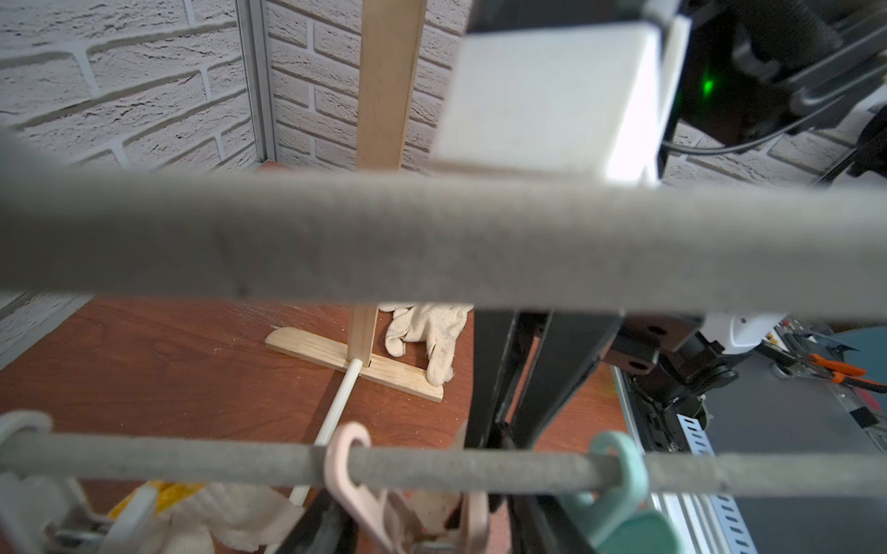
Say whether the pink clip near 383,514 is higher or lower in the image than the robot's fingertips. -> lower
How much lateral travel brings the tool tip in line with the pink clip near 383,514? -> left: 1.3 centimetres
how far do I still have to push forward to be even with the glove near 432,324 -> 30.3 centimetres
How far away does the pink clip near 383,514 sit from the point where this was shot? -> 7.3 centimetres
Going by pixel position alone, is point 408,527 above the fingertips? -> no
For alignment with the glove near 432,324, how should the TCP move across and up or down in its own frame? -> left: 0.6 centimetres; down: 15.3 centimetres
